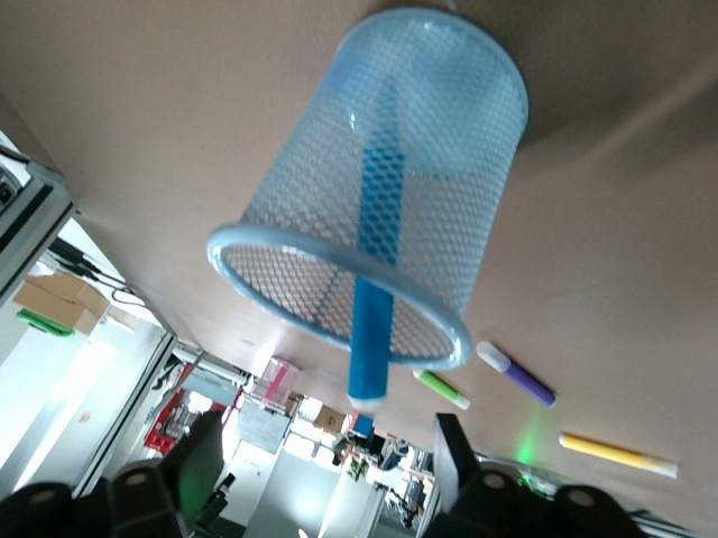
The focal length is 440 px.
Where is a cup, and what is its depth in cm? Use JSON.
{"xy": [426, 147], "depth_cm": 11.9}
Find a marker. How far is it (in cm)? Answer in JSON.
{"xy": [371, 334], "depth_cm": 13.8}
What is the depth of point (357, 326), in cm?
14.0
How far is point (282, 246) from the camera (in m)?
0.11
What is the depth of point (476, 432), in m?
0.88
